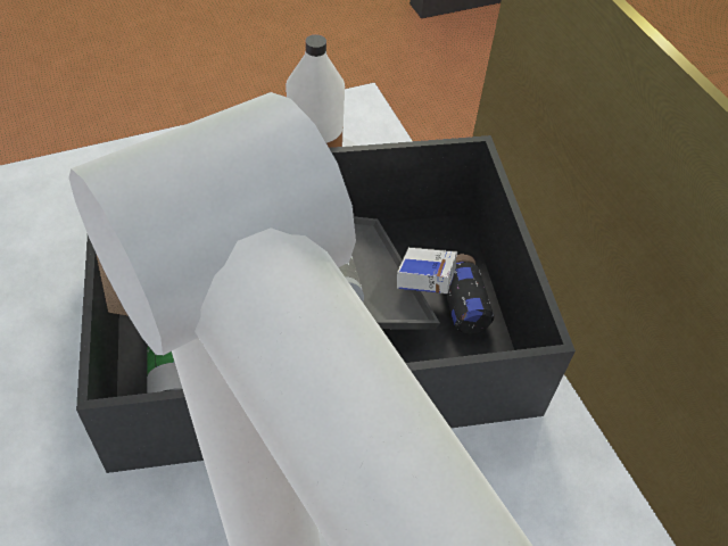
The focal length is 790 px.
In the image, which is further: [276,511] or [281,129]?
[276,511]

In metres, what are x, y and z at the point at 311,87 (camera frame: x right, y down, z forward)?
(-0.077, -0.270, 1.142)

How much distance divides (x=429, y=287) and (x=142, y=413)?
0.43 m

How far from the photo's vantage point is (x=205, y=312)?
0.39 m

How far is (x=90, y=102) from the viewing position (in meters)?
2.44

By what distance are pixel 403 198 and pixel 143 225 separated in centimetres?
93.7

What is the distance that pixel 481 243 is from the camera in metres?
1.29

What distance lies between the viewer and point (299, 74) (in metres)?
1.15

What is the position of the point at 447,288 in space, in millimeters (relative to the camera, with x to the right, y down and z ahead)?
(119, 22, 1121)

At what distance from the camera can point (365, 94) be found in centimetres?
153.5

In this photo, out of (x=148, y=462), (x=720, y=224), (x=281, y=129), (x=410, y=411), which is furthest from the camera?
(x=720, y=224)

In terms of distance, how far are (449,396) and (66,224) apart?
0.70 meters

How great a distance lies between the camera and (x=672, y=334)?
4.362 ft

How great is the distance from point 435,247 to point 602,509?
1.577 ft

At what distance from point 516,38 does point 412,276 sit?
2.142ft

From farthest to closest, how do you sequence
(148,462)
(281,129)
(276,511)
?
(148,462)
(276,511)
(281,129)

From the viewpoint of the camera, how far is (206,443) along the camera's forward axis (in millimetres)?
549

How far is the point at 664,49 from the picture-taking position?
1166mm

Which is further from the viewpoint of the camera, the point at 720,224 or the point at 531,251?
the point at 720,224

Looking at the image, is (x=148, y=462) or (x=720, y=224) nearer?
(x=148, y=462)

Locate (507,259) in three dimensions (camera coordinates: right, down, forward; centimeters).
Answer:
(21.3, -1.9, 116.8)

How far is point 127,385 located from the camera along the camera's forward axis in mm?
1108

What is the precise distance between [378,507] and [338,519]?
0.070 feet
